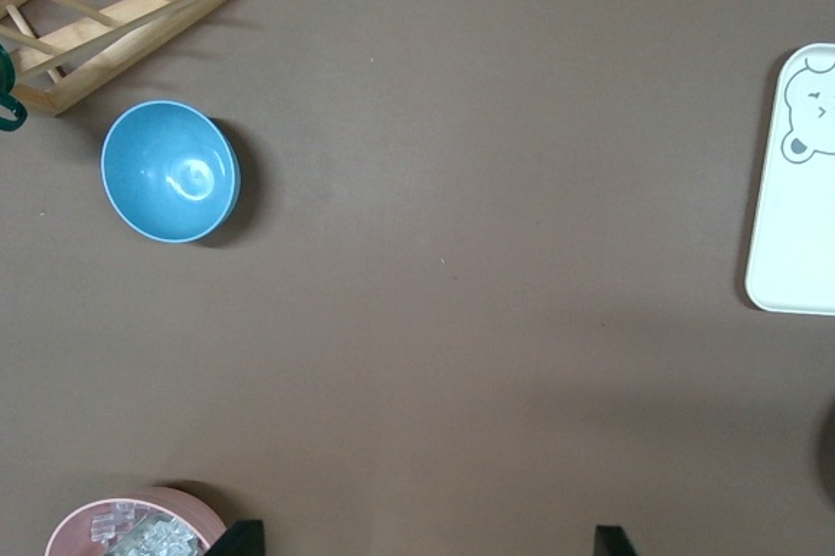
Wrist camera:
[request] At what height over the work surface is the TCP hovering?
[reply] 0.460 meters
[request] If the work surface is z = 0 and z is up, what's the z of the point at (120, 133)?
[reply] 0.051 meters
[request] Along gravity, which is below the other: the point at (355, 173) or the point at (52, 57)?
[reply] The point at (355, 173)
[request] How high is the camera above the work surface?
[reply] 0.609 meters
